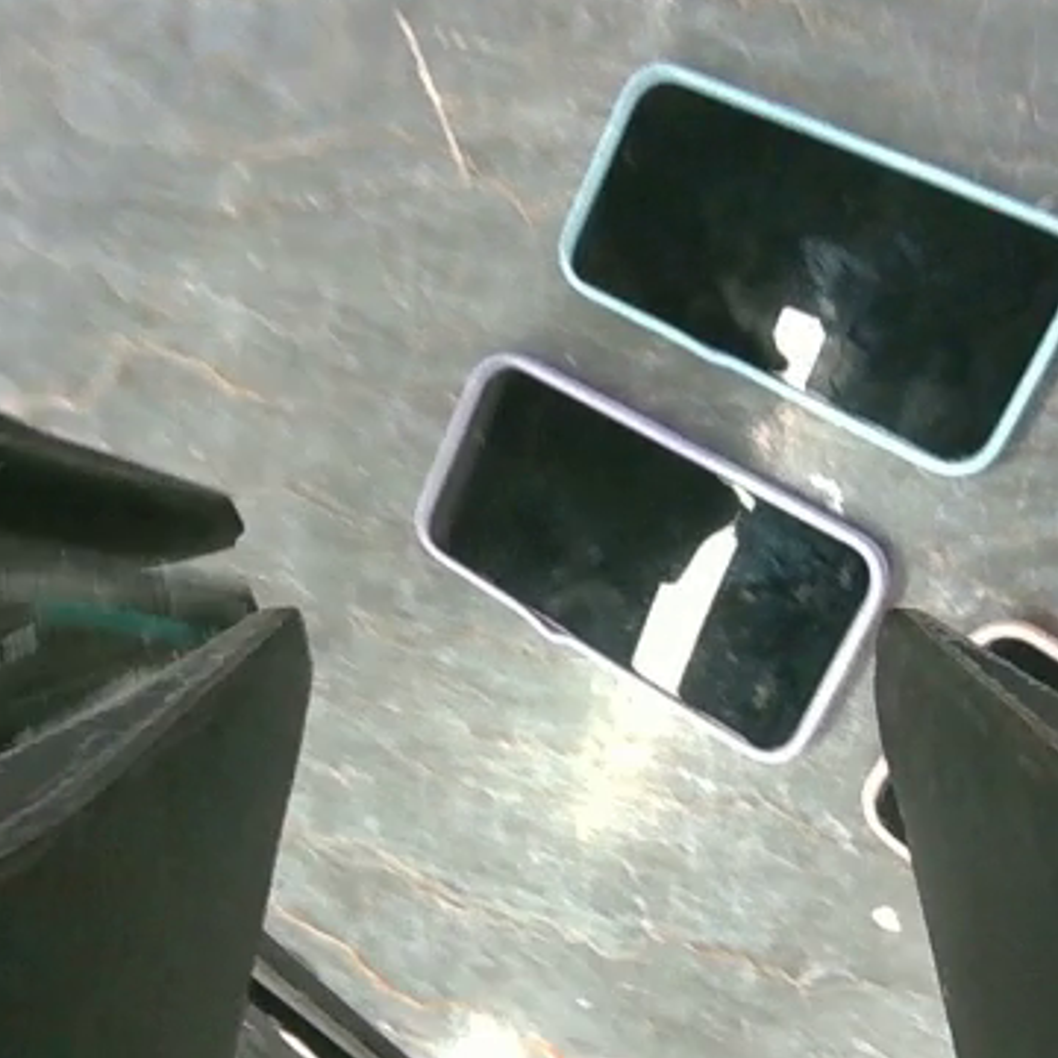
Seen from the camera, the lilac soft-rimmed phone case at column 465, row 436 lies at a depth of 39.1 cm.
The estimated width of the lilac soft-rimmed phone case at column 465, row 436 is 7.7 cm.
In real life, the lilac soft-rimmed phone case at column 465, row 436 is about 15.5 cm long.
